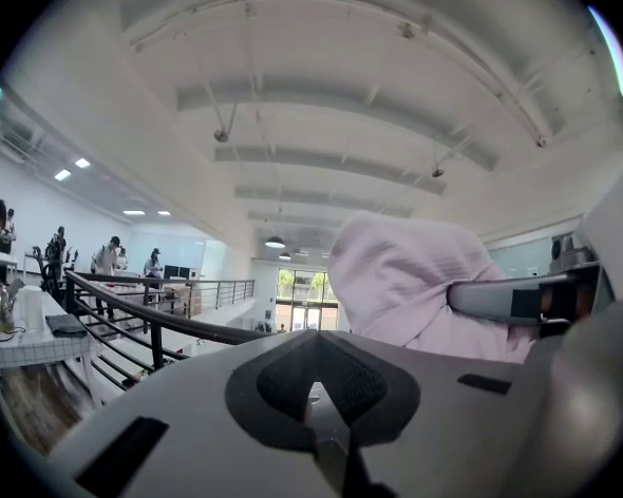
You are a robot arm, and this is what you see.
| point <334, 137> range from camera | 2.48m. |
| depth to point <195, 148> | 2.26m. |
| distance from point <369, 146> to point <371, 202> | 2.16m. |
